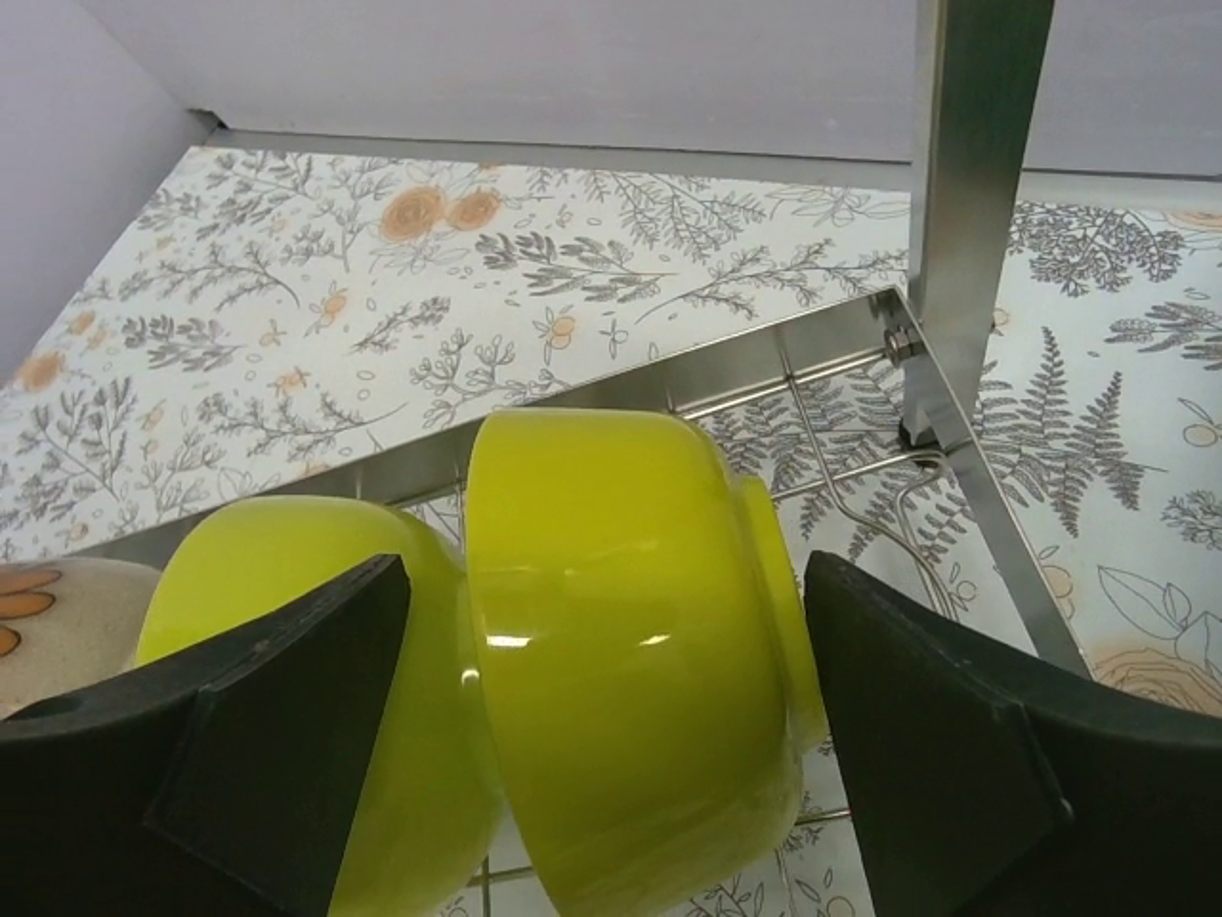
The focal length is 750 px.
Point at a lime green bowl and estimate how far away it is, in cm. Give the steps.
Pixel: (642, 644)
Edges: (481, 682), (803, 615)
Size in pixels = √((803 - 481)² + (682 - 615)²) = 329 px
True size ≈ 5.5 cm
Distance = focal length · true size / size in pixels = 750 · 5.5 / 329 = 12.5 cm
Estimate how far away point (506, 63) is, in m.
0.382
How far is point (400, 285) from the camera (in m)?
0.384
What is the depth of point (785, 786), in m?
0.127
